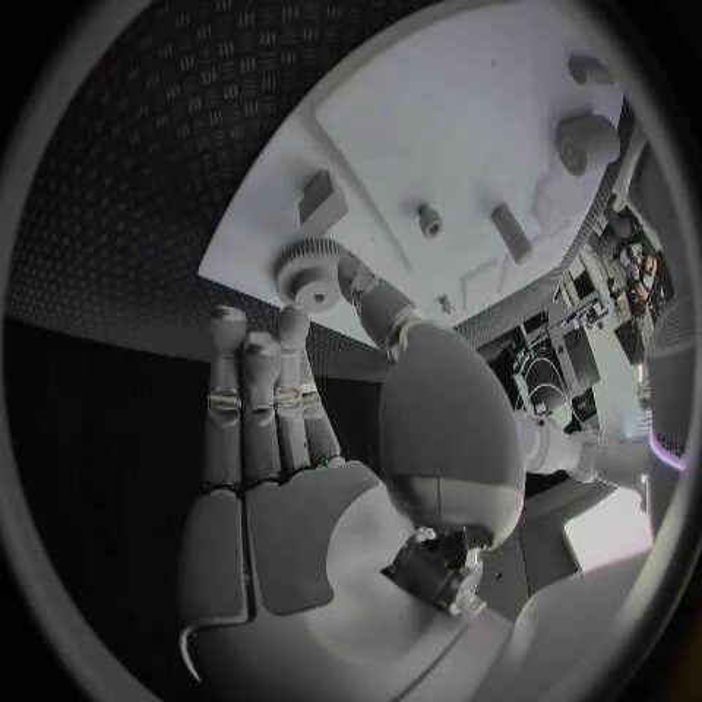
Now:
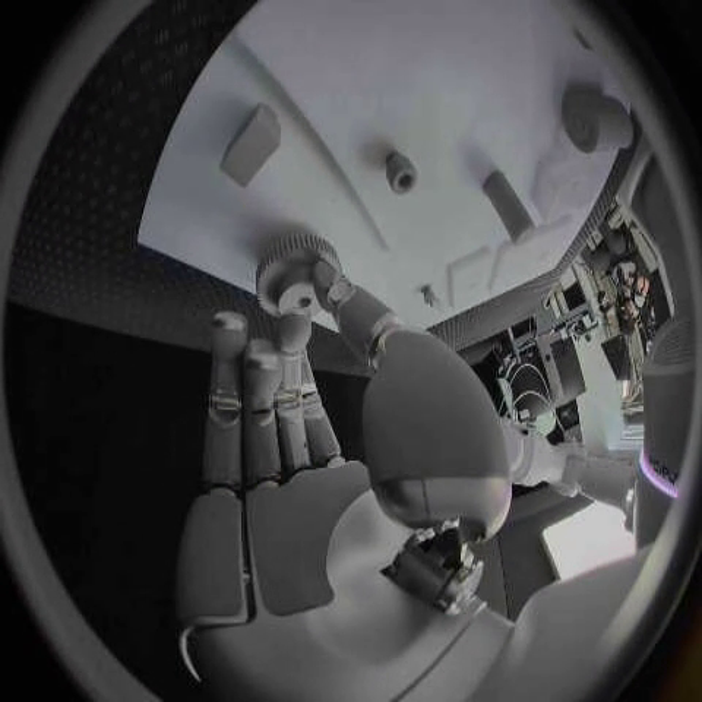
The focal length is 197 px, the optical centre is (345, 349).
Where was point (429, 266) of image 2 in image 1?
[445, 280]
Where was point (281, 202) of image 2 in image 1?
[331, 241]
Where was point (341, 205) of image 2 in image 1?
[378, 241]
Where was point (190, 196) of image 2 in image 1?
[253, 236]
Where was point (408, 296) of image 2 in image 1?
[428, 304]
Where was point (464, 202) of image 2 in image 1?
[475, 230]
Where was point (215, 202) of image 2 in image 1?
[275, 241]
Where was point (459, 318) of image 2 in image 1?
[473, 320]
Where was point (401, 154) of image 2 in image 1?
[431, 207]
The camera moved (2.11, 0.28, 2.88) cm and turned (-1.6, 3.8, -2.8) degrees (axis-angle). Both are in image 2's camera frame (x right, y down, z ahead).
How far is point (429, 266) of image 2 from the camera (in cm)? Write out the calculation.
Same point in image 1: (445, 280)
Lens distortion: too large to triangulate
Depth by eye ≈ 18.0 cm
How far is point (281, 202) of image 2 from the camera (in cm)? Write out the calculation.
Same point in image 1: (331, 241)
Lens distortion: too large to triangulate
Depth by eye ≈ 9.6 cm
